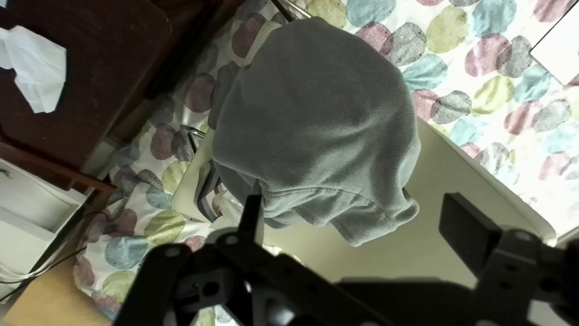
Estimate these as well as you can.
I want to know how far the surface at (15,213) is from the camera. (in inches) Format: JSON
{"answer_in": 34.0}
Which would the camera see as farther away: the fleece at pixel (316,104) or the surface at (552,90)? Format: JSON
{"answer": "surface at (552,90)"}
Does the surface at (467,302) lie farther from the camera than the surface at (319,87)? Format: JSON
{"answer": false}
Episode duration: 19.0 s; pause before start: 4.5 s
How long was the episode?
19.0 s
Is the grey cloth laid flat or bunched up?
The grey cloth is bunched up in a heap.
When you look at this photo, can you tell me which of the two, the surface at (426,259) or the surface at (319,247), is positioned farther away from the camera that took it? Format: JSON
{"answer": "surface at (319,247)"}
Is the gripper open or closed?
It is open.
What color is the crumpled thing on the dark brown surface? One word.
White
